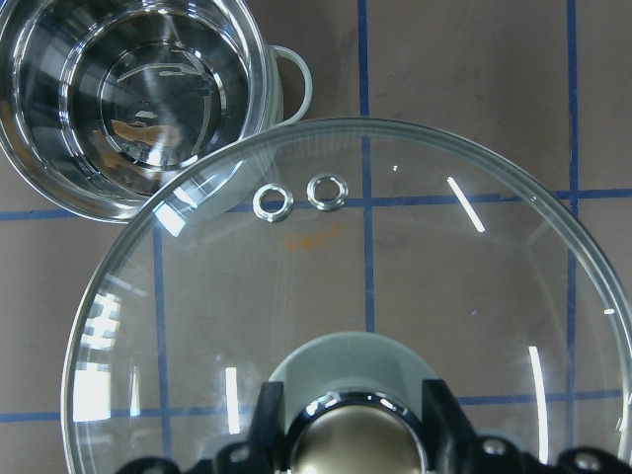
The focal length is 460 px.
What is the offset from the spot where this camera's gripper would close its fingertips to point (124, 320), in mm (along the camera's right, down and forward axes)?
(-102, -20, 51)

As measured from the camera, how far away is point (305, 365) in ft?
0.50

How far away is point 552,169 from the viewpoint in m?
0.52

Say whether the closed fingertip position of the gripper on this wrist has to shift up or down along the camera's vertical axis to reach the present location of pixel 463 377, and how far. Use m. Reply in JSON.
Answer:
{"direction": "down", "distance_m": 0.100}

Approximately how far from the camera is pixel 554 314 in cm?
49.5

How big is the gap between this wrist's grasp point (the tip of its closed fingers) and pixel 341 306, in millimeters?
344

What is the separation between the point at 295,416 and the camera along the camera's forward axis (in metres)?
0.14

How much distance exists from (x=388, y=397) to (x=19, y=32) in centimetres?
43.4

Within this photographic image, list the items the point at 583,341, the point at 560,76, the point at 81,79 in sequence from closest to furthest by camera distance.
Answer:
the point at 81,79 → the point at 583,341 → the point at 560,76

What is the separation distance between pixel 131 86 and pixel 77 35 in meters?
0.06

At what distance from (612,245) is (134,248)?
1.724 feet

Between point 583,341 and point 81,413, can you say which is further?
point 583,341

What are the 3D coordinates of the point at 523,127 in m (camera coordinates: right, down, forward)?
(0.227, -0.120, 0.513)

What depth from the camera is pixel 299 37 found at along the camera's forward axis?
50.5 centimetres

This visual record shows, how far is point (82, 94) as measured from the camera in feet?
1.47

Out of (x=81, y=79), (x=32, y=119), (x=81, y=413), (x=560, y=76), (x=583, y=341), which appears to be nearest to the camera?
(x=81, y=413)

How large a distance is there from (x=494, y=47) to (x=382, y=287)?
0.29m

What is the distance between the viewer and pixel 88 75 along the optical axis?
45.2 centimetres

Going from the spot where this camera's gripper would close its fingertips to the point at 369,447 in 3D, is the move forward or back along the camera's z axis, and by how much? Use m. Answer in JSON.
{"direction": "back", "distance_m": 0.033}

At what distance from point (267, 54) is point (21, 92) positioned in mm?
219

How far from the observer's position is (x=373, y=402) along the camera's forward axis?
13.3 centimetres

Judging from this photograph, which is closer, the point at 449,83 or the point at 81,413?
the point at 81,413

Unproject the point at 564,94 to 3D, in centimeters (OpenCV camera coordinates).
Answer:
(27.2, -15.7, 51.1)

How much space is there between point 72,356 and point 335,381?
0.12 meters

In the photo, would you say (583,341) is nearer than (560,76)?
Yes

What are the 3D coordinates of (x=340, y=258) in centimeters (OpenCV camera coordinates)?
(2.0, 2.7, 50.0)

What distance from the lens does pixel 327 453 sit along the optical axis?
127mm
